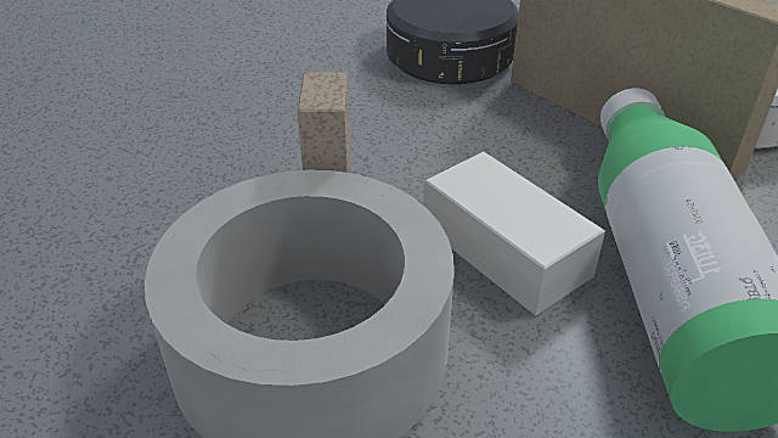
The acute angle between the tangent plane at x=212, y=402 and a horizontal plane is 90°.
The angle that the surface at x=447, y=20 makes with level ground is 0°.
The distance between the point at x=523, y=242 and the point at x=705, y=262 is 72 millimeters.
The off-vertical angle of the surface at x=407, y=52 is 0°.
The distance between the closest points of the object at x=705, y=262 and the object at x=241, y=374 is 74 millimeters.
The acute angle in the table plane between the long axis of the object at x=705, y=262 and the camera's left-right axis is 90°.
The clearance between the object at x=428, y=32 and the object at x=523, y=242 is 109 millimeters.
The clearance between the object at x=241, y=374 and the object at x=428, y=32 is 161 millimeters.
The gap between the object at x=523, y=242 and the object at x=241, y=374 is 28 millimeters.
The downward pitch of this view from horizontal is 40°.
